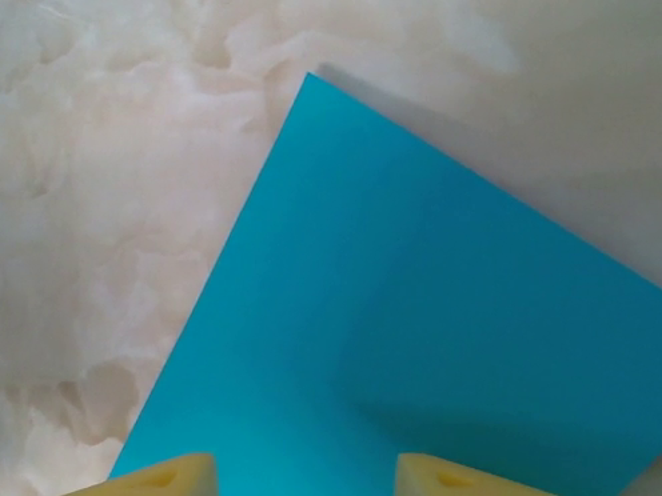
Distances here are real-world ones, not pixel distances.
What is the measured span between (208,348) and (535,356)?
8.0 centimetres

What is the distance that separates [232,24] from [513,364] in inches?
4.07

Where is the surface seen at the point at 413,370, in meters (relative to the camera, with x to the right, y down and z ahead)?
(0.017, 0.025, 0.106)

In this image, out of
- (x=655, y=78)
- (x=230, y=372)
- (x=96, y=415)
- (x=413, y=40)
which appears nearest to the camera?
(x=655, y=78)

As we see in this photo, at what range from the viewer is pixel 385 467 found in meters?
0.110

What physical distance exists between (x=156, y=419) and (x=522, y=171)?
0.375 feet

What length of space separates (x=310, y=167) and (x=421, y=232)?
1.19 inches

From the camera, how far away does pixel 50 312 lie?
0.566 feet

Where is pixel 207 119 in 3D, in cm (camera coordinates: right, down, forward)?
(-3.2, -3.3, 13.7)

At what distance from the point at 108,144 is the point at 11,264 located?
6.8 cm

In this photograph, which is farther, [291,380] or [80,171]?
[80,171]

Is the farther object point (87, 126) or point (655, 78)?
point (87, 126)

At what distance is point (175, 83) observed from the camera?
5.65 inches

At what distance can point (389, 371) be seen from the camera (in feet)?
0.358

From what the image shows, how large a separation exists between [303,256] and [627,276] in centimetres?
6.4

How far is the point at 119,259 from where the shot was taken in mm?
154

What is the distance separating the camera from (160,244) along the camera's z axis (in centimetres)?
14.5

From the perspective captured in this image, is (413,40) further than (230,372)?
No

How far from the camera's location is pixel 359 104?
0.114 metres

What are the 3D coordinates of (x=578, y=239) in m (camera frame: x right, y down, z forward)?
(0.042, -0.001, 0.092)

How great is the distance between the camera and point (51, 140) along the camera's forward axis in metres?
0.173

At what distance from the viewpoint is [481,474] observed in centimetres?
7.9

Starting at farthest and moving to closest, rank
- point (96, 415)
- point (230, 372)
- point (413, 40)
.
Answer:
1. point (96, 415)
2. point (230, 372)
3. point (413, 40)
